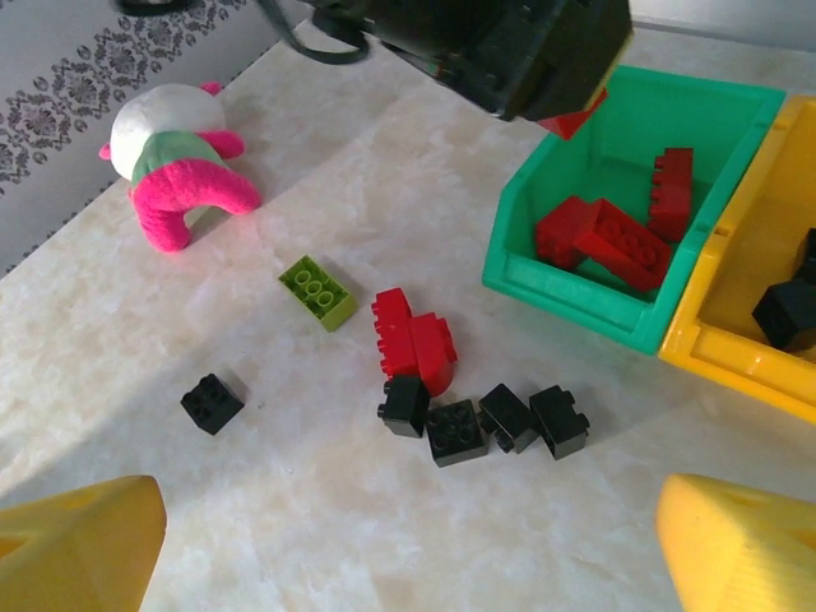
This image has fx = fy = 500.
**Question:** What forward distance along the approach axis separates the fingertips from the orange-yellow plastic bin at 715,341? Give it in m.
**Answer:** 0.167 m more.

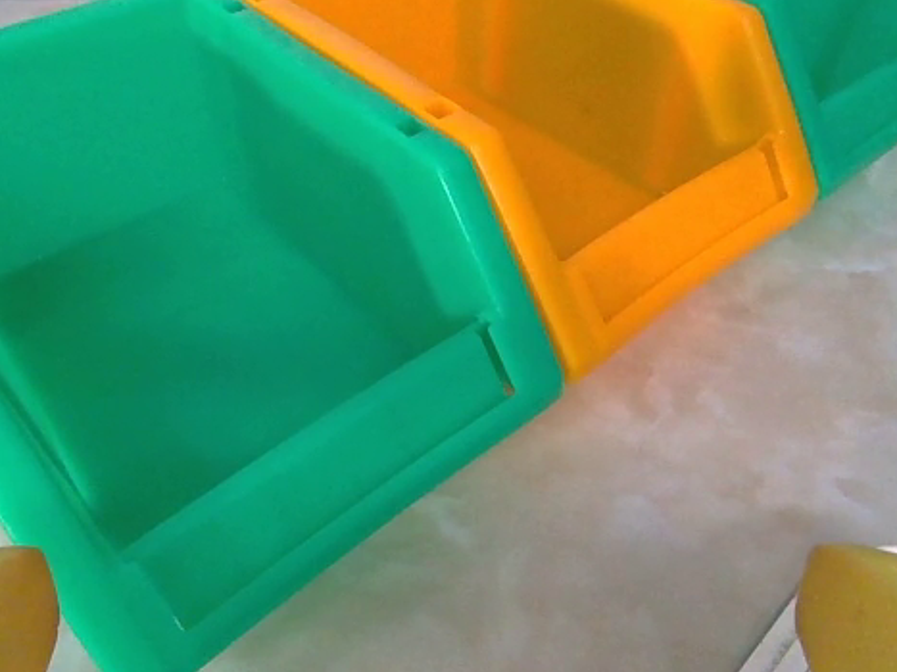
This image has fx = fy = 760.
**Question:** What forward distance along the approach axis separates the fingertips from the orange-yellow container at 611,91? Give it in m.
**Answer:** 0.220 m more.

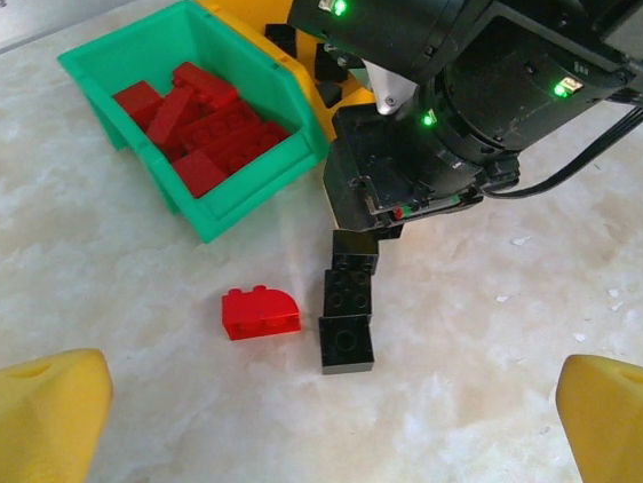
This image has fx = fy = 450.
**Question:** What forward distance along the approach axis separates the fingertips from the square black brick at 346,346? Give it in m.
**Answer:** 0.143 m more.

